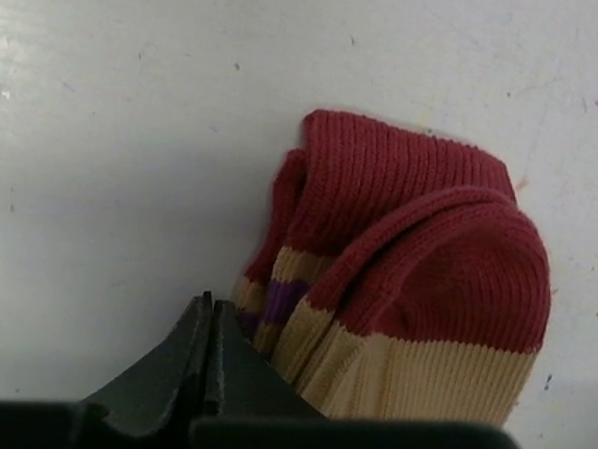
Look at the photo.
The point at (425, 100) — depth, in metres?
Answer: 0.173 metres
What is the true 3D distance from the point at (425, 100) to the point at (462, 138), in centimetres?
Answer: 1.9 centimetres
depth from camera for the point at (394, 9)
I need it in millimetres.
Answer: 164 millimetres
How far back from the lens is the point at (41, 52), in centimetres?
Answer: 12.4 centimetres
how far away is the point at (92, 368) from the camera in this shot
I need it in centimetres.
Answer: 14.0 centimetres
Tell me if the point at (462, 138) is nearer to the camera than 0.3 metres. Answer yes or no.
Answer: Yes
